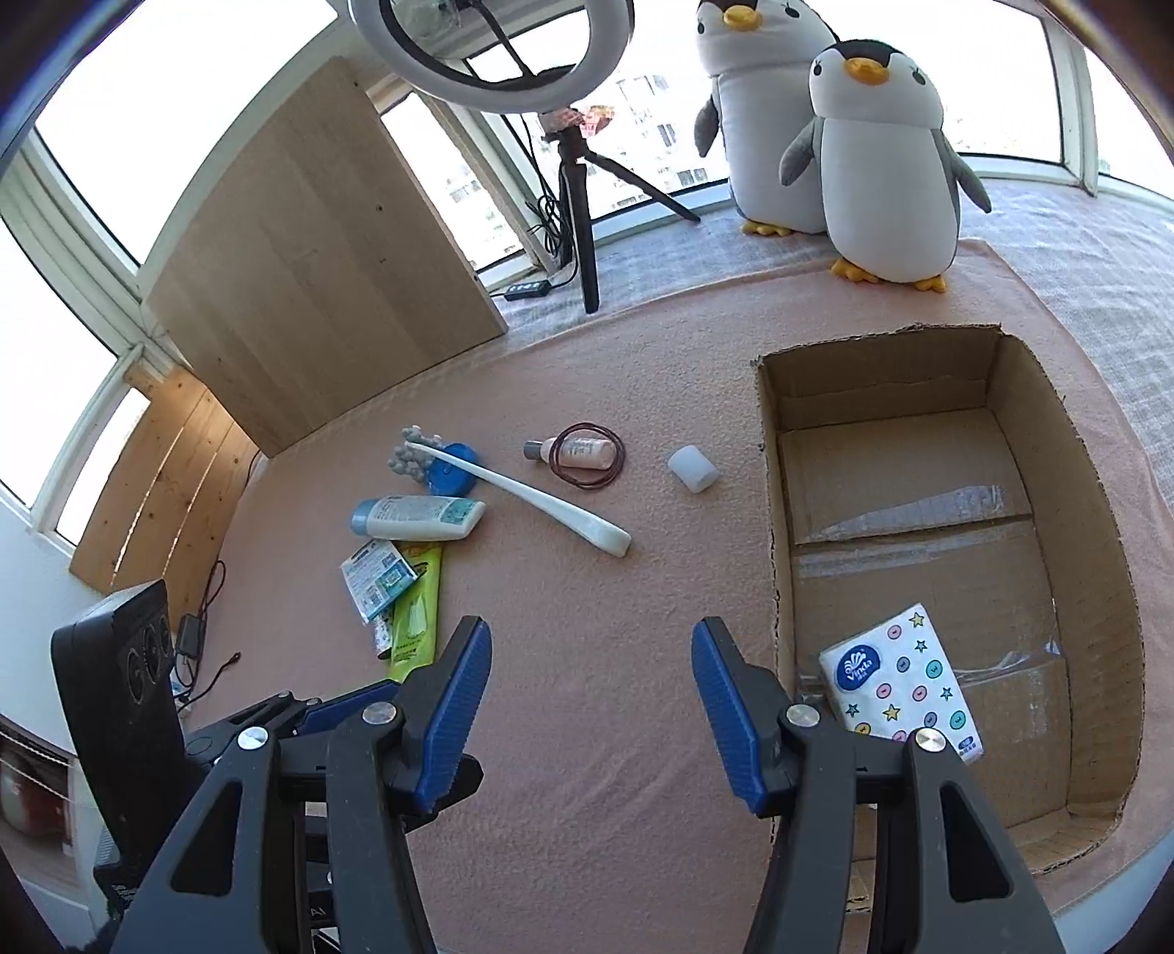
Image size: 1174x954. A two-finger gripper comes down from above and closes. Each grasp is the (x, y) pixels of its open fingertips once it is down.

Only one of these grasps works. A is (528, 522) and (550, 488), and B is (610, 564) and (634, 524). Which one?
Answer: A

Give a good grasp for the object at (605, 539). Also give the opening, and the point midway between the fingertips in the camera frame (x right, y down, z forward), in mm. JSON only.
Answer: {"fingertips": [[507, 511], [530, 478]], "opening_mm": 29, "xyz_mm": [-52, -10, 330]}

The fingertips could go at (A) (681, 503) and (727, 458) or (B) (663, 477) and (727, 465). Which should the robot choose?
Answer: B

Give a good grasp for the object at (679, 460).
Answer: [[674, 506], [712, 441]]

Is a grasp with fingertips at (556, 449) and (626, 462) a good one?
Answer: Yes

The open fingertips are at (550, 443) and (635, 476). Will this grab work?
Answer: Yes

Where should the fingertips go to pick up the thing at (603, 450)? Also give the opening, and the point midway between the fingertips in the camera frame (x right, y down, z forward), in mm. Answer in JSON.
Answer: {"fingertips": [[542, 456], [639, 458]], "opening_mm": 81, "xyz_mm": [-1, -37, 323]}

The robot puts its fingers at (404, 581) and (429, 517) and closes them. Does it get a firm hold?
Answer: No

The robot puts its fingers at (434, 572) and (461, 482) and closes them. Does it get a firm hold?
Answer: No

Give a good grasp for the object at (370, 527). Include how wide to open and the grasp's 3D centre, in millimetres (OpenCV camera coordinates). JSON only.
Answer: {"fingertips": [[399, 566], [431, 489]], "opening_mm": 75, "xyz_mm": [-148, 15, 368]}

